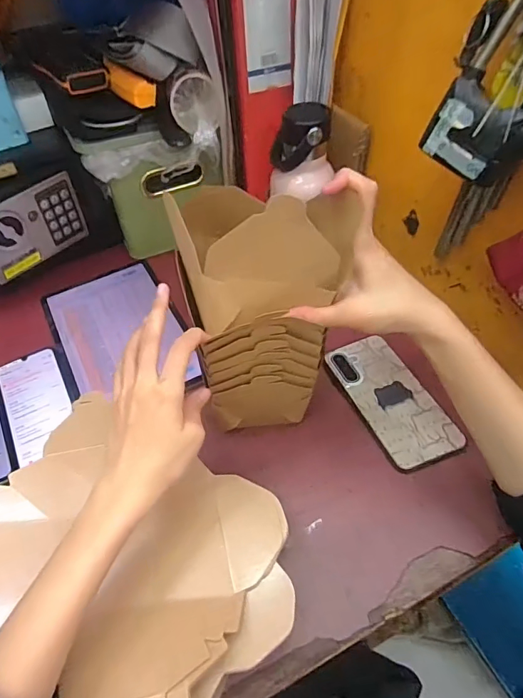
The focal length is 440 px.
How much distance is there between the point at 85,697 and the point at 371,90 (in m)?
0.600

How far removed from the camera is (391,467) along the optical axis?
0.444 metres

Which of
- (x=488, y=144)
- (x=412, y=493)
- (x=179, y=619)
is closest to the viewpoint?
(x=179, y=619)

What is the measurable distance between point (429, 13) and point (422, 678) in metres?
1.099

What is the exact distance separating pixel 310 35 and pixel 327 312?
1.046 ft

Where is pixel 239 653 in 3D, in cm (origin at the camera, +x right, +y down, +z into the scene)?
(-1.6, 22.7, 31.0)

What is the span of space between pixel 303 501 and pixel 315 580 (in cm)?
7.1

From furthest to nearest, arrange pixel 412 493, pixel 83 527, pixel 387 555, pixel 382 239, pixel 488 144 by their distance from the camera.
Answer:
pixel 382 239 > pixel 412 493 > pixel 387 555 > pixel 488 144 > pixel 83 527

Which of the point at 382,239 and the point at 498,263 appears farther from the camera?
the point at 382,239

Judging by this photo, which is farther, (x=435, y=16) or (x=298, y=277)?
(x=435, y=16)

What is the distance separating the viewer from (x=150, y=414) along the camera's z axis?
0.309m

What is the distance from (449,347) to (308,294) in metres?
0.111

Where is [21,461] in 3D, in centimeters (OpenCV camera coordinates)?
(-26.1, 12.2, 44.4)

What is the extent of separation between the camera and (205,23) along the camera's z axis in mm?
460

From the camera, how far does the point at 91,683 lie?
0.278m

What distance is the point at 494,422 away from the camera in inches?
13.90

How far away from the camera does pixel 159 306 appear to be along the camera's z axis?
33.6 centimetres

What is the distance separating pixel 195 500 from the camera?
0.386 metres

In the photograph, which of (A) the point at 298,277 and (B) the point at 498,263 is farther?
(B) the point at 498,263

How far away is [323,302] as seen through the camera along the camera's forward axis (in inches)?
13.60

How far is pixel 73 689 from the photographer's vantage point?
274mm

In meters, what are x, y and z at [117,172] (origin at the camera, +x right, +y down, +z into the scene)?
(-0.181, -0.218, 0.552)

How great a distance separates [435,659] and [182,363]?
0.980 metres
